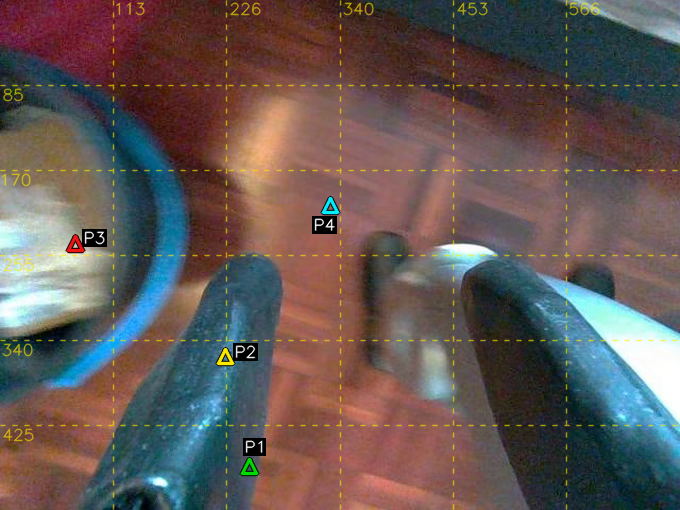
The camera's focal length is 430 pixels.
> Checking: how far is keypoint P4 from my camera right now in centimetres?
63.2 cm.
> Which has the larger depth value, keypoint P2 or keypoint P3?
Keypoint P3.
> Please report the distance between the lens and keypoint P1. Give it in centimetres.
6.9 cm.
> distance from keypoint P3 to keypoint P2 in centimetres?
45.5 cm.
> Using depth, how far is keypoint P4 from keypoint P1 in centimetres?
57.4 cm.
